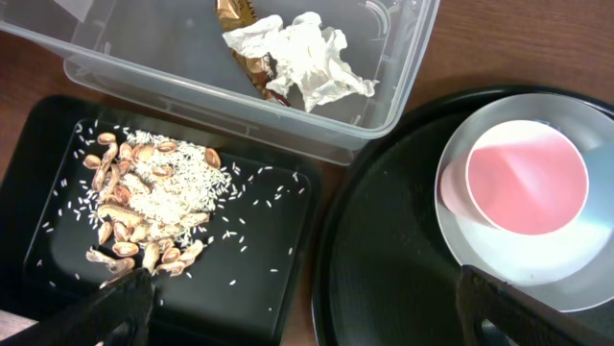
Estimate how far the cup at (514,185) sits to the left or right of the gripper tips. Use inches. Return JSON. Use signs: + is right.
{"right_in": 6.6}
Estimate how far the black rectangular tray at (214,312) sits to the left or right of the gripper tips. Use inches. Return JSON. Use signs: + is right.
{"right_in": -3.3}
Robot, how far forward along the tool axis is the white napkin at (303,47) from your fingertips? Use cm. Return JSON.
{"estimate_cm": 21.9}
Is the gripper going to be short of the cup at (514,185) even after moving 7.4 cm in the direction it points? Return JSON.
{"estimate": true}
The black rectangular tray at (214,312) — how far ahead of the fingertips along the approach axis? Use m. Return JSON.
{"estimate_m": 0.125}
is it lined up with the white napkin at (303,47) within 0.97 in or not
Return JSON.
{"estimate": false}
